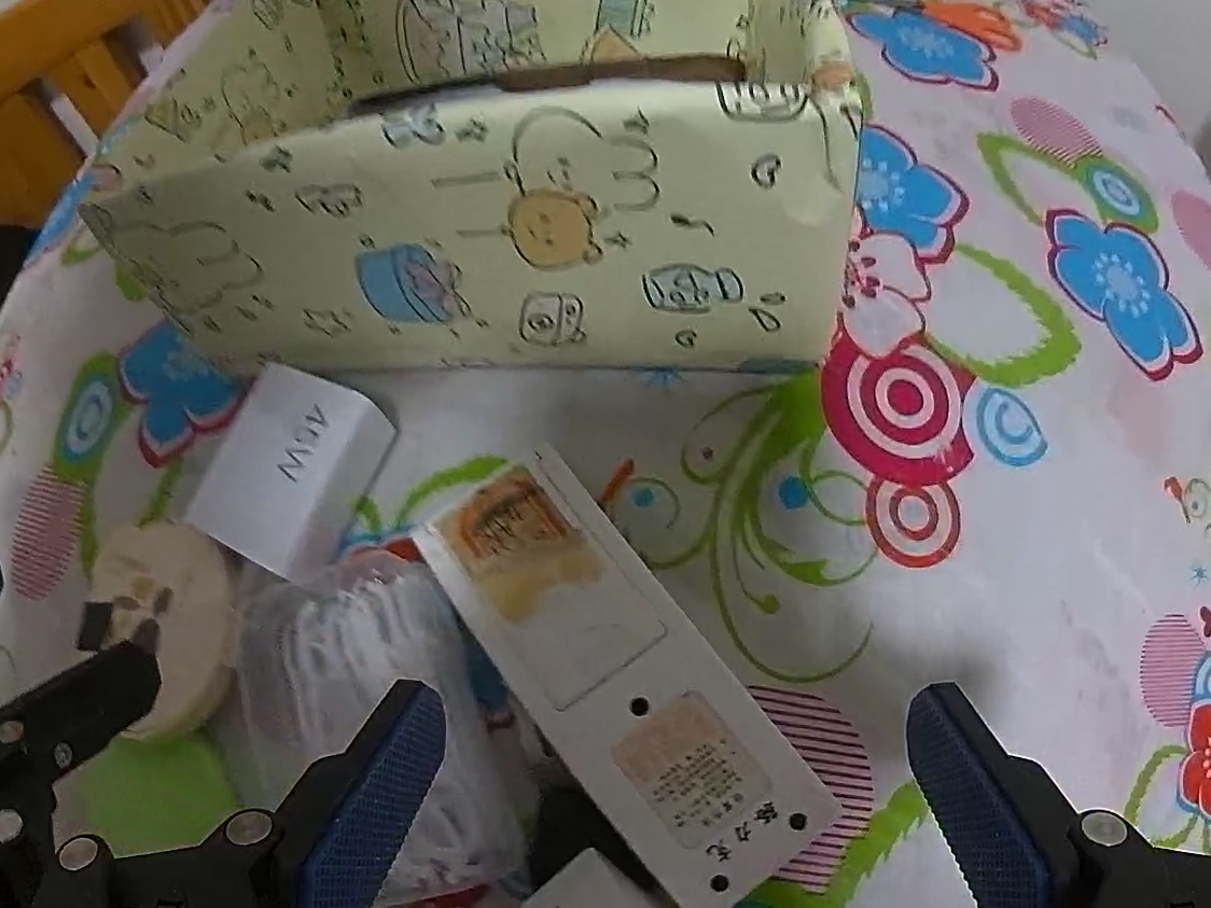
To head to the pale green storage box at pixel (509, 250), should the white box at pixel (293, 471) move down or up in the image? Up
For a robot that picked up the long white power strip, which way would it carry it to reach the white box at pixel (293, 471), left or right in the frame? Left
The white box at pixel (293, 471) won't move. To reach it, does the long white power strip go up or down in the image? Up
Versus the white box at pixel (293, 471), is the pale green storage box at pixel (509, 250) further right or further left in the image? Right
